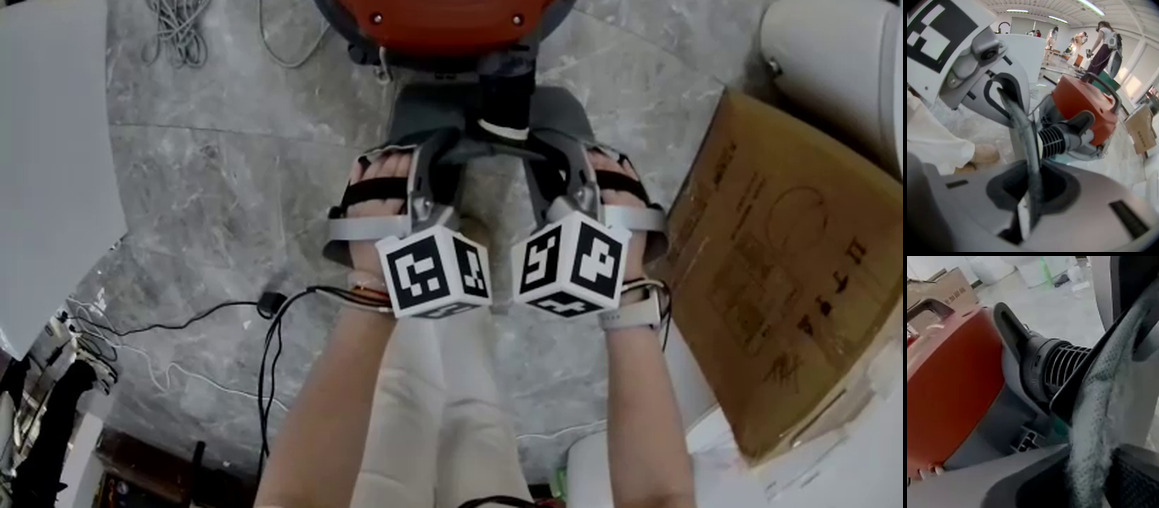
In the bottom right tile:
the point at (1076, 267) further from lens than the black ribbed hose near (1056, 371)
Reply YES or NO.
YES
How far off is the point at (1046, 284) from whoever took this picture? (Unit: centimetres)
139.3 cm
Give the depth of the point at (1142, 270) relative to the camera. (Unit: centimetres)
9.3 cm
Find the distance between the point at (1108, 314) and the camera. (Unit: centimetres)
11.3 cm
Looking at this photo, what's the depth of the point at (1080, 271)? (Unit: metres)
1.163 m
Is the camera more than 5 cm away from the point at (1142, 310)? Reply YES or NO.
YES
